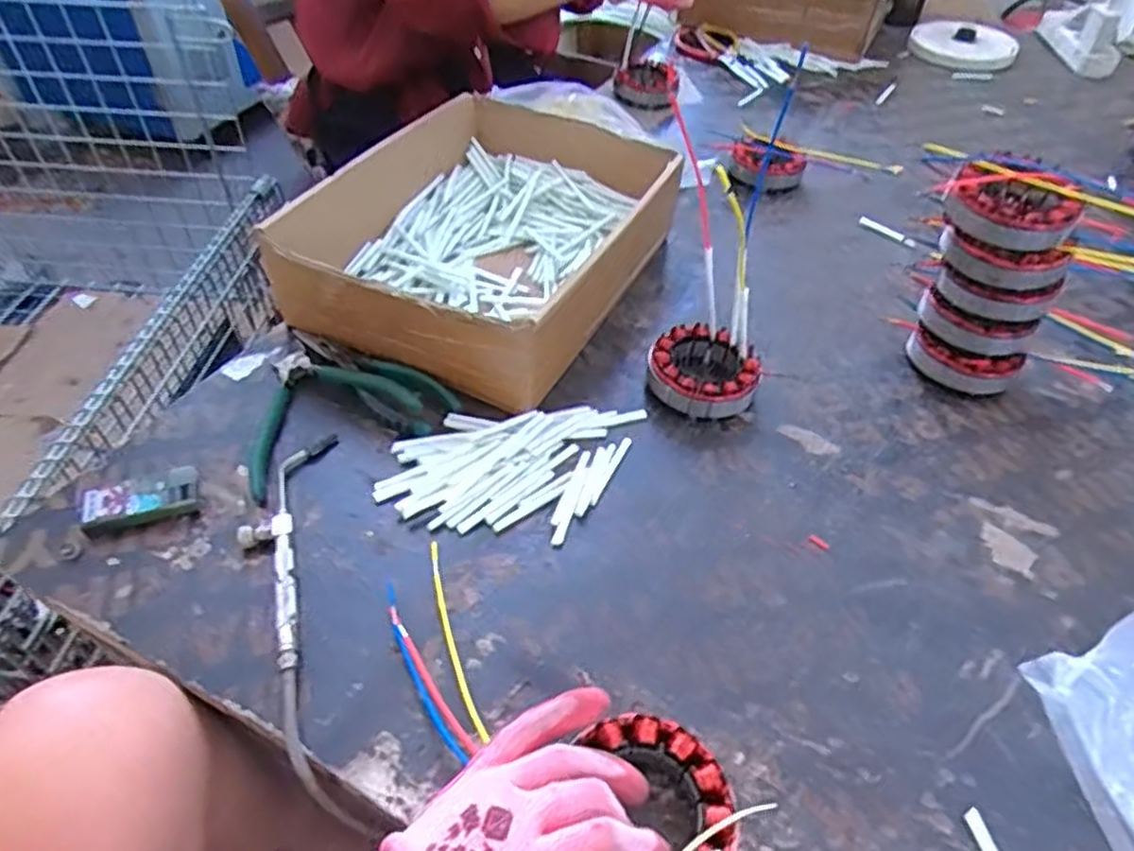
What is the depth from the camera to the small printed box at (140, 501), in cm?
46.3
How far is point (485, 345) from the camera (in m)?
0.58
